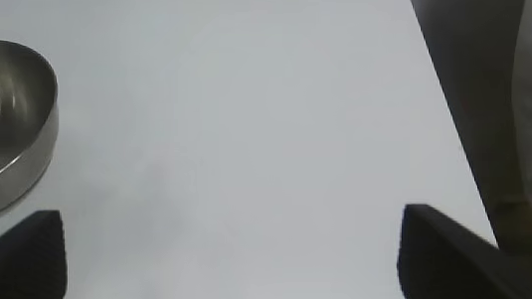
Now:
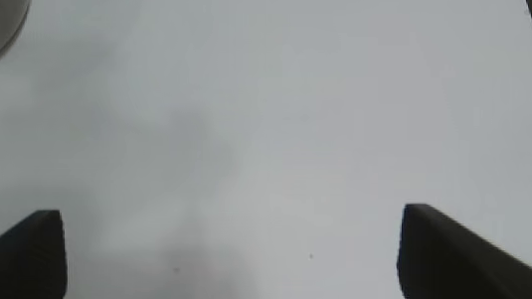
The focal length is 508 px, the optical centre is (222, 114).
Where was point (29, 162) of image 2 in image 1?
hidden
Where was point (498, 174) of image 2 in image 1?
hidden
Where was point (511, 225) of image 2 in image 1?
out of view
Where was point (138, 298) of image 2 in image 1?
out of view
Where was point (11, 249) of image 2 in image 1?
on the gripper
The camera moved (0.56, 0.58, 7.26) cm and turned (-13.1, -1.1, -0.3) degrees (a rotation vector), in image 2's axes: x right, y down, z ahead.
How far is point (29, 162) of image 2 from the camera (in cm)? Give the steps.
Match in image 1: hidden, so can't triangulate
Depth ~ 34.8 cm
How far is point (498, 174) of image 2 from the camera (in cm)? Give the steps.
Match in image 1: hidden, so can't triangulate
Depth ~ 34.4 cm
